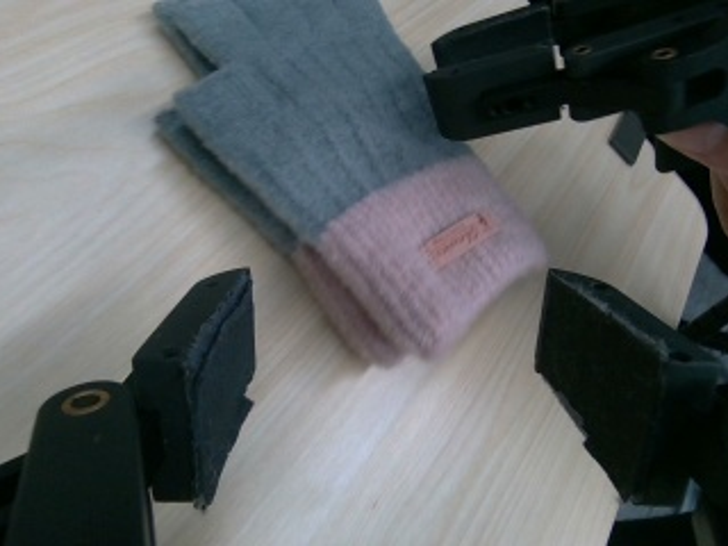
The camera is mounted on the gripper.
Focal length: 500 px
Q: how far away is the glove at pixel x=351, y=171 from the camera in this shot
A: 18.3 cm
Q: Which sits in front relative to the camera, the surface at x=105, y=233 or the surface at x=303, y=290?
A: The surface at x=105, y=233
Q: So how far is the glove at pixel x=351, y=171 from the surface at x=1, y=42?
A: 12.0 cm
